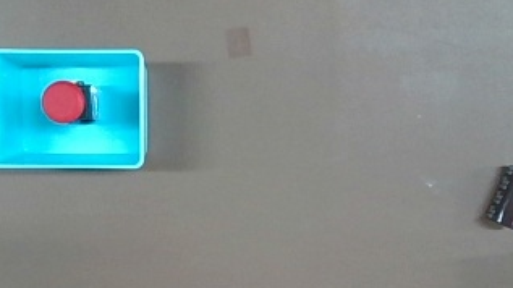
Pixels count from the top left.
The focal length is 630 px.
Judging by the image, how wide do you think the red button is in cm? Tell me briefly.
Answer: About 3.7 centimetres, judging by the image.
Say the depth of the red button. Give it in cm. Tell me briefly.
Answer: Roughly 56.5 centimetres.
